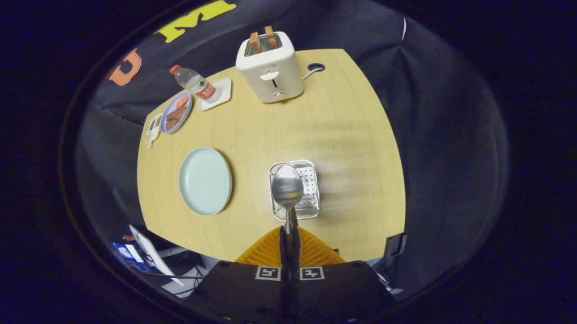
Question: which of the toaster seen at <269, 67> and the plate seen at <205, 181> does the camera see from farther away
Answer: the plate

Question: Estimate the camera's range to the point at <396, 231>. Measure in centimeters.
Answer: 25.5cm

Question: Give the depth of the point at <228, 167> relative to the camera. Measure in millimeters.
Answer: 341mm

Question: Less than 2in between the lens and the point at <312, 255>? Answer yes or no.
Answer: no

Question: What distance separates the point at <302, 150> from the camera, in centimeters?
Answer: 33.8cm

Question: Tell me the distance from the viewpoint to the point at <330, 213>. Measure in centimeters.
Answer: 29.8cm

